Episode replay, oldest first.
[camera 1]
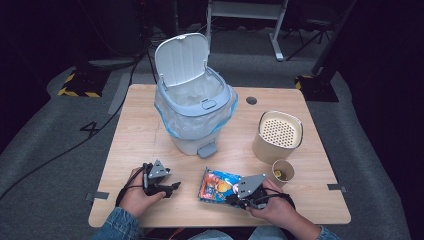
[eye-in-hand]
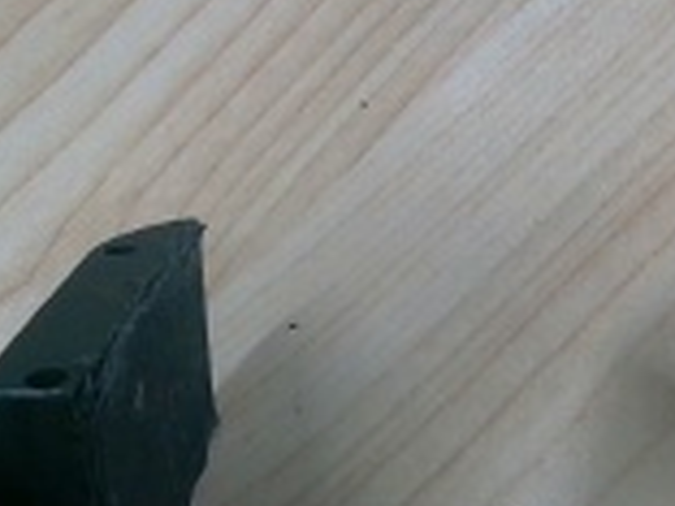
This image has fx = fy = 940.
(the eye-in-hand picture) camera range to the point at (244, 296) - 11.3 centimeters
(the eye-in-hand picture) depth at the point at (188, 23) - 13.5 centimeters
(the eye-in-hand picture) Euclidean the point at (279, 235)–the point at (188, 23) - 3.7 centimeters
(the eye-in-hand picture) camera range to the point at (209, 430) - 10.4 centimeters
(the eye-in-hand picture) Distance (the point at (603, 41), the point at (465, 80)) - 2.1 centimeters
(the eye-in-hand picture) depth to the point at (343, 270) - 11.5 centimeters
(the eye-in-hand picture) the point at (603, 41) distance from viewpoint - 13.1 centimeters
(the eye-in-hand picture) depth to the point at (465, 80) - 12.8 centimeters
